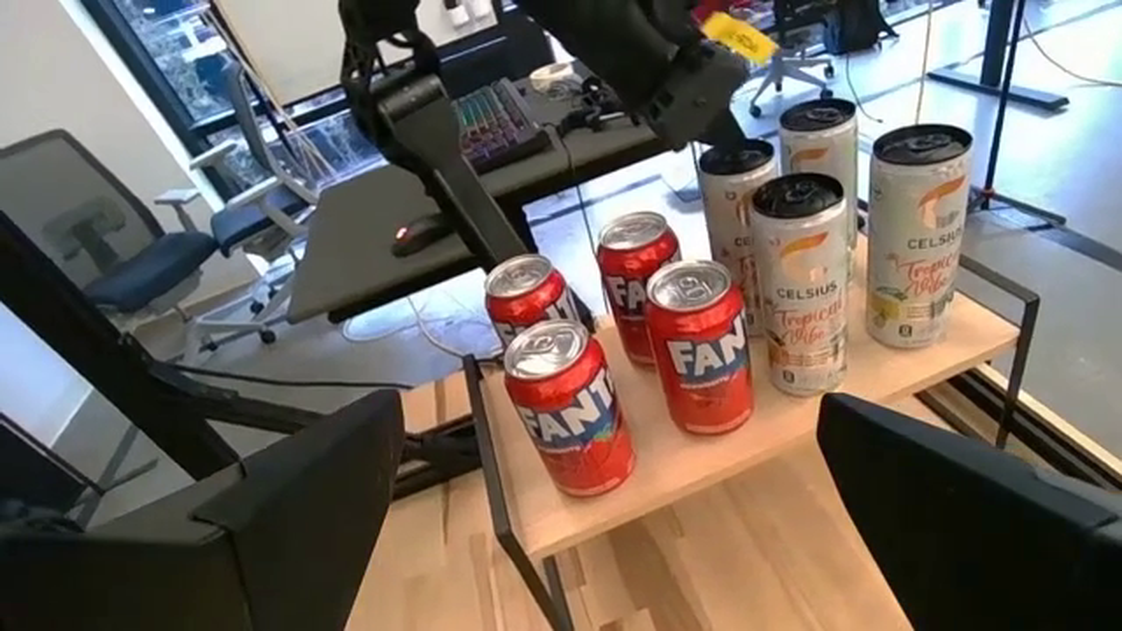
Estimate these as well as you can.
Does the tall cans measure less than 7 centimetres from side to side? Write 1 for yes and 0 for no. 1
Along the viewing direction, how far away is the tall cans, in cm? ~35.8 centimetres
